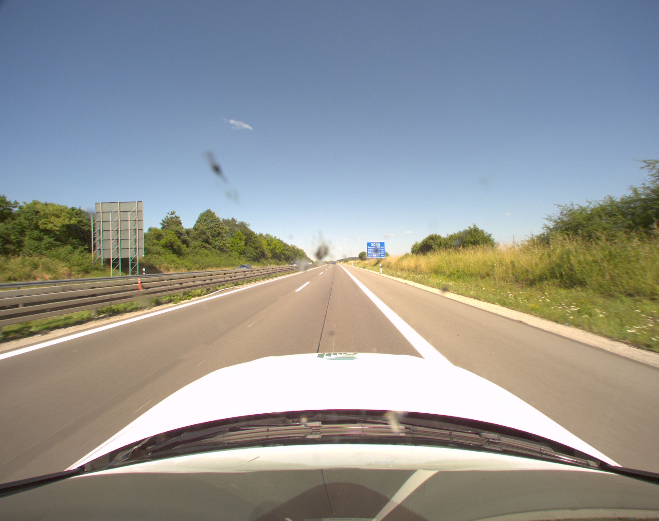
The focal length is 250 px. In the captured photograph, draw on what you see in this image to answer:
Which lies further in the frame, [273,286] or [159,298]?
[273,286]

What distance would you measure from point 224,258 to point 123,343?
57222 millimetres

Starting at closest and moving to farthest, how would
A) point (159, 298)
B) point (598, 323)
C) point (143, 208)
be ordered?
point (598, 323), point (159, 298), point (143, 208)

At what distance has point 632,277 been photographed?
6795 mm

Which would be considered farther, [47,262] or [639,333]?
[47,262]

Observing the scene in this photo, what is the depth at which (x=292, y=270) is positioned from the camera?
129ft

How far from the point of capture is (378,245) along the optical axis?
1829 inches

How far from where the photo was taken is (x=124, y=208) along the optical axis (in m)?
26.7

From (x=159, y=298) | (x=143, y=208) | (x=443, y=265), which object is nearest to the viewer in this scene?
(x=159, y=298)

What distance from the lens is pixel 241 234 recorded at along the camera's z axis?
70105 millimetres

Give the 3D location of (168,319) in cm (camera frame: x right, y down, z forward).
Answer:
(-461, 167, 686)

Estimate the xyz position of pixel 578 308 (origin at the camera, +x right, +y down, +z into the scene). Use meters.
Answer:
(6.83, 1.35, 6.89)

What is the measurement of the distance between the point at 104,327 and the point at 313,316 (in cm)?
517

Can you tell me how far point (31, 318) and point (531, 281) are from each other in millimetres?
15066

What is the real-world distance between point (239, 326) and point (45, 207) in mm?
31081

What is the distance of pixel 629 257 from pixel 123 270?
129 feet

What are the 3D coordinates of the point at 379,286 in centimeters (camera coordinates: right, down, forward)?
(259, 154, 1411)

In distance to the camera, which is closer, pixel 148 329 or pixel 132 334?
pixel 132 334

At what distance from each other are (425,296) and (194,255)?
47.3 metres

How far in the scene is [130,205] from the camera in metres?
26.6

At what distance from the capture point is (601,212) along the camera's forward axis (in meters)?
10.5

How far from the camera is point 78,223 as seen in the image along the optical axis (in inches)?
1027

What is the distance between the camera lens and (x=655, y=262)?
21.8 feet
